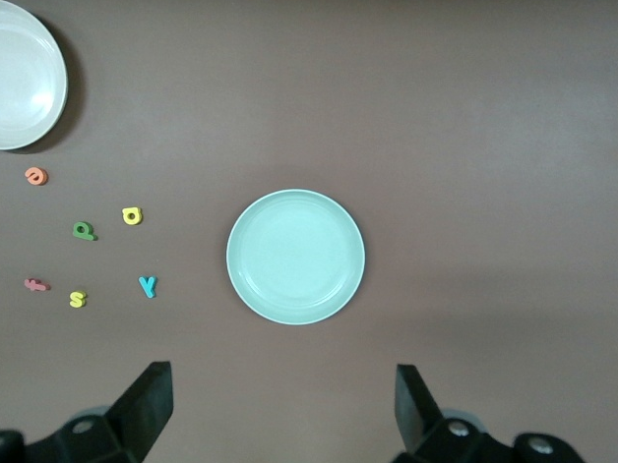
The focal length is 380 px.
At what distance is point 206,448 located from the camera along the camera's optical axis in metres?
0.62

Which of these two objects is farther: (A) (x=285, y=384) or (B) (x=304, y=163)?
(A) (x=285, y=384)

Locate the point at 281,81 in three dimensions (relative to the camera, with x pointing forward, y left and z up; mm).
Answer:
(543, 38, 214)

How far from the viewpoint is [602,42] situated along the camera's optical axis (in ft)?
1.73

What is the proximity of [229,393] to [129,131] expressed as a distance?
1.415 ft

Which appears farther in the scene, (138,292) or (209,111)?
(138,292)

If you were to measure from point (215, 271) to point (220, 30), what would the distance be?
0.35m

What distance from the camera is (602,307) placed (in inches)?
22.48

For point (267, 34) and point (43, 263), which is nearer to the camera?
point (267, 34)

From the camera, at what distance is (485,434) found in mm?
102

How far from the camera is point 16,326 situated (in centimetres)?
59.9

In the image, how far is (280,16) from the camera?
1.747ft

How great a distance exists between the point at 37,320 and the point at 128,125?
1.119ft

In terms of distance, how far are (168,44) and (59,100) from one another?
172 millimetres

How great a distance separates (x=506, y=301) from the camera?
0.57m

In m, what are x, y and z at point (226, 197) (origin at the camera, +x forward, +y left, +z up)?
(0.566, 0.121, 0.051)

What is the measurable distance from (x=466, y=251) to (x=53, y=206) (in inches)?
24.63

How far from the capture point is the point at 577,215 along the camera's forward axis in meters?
0.56

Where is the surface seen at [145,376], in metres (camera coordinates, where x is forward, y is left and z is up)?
(0.134, 0.058, -0.052)

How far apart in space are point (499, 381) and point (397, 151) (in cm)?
39.4

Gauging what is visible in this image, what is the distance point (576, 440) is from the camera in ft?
1.96
